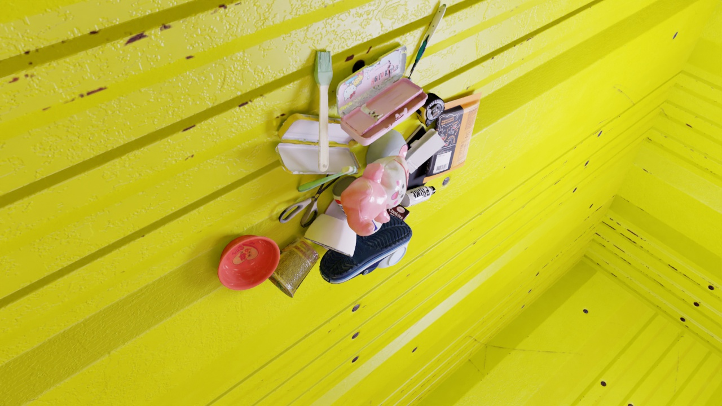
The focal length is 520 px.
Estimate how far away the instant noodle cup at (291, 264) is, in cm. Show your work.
Edges: (309, 241), (277, 288)
Physical size ~ 12.3 cm
Size in pixels = sqrt((309 - 277)**2 + (288 - 241)**2) = 57 px
Depth = focal length * physical size / size in pixels = 520 * 12.3 / 57 = 112.2 cm
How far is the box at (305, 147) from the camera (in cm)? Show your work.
Edges: (276, 152), (353, 152)
Physical size ~ 14.5 cm
Size in pixels = 353 - 276 = 77 px
Depth = focal length * physical size / size in pixels = 520 * 14.5 / 77 = 97.9 cm
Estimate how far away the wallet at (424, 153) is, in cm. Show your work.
Edges: (407, 167), (441, 137)
Physical size ~ 10.8 cm
Size in pixels = sqrt((441 - 407)**2 + (167 - 137)**2) = 45 px
Depth = focal length * physical size / size in pixels = 520 * 10.8 / 45 = 124.8 cm
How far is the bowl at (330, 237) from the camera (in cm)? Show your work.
Edges: (306, 231), (355, 247)
Physical size ~ 11.4 cm
Size in pixels = sqrt((355 - 306)**2 + (247 - 231)**2) = 52 px
Depth = focal length * physical size / size in pixels = 520 * 11.4 / 52 = 114.0 cm
